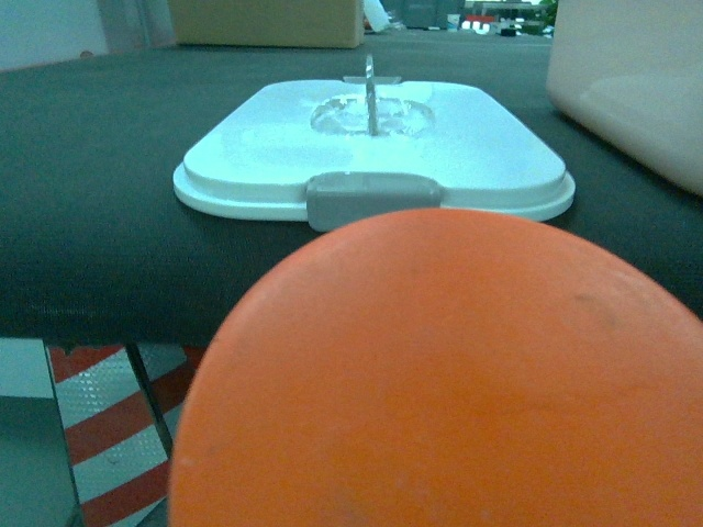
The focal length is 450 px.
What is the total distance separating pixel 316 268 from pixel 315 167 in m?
0.190

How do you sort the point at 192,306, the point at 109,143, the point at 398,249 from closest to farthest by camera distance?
the point at 398,249 → the point at 192,306 → the point at 109,143

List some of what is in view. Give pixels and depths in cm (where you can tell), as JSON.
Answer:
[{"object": "cardboard box", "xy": [265, 23]}, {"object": "orange capacitor", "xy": [450, 384], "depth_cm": 5.7}]

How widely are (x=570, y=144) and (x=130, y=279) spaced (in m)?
0.333

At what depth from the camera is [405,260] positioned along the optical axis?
0.071m

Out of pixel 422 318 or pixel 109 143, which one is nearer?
pixel 422 318

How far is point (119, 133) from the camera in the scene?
0.383m

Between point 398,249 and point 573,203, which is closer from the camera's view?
point 398,249

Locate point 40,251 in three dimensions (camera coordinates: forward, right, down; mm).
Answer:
(232, -168, -11)

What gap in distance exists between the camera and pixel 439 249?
7.3 centimetres

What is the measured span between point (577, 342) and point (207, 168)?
0.238 meters

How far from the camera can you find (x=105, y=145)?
0.353 metres

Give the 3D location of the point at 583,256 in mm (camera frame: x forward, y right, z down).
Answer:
(72, 37, -3)

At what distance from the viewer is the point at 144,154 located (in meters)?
0.332

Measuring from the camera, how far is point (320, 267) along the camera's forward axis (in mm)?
71

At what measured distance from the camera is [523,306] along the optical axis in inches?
2.55

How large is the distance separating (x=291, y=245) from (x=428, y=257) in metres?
0.156

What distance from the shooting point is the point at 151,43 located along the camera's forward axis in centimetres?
123.9
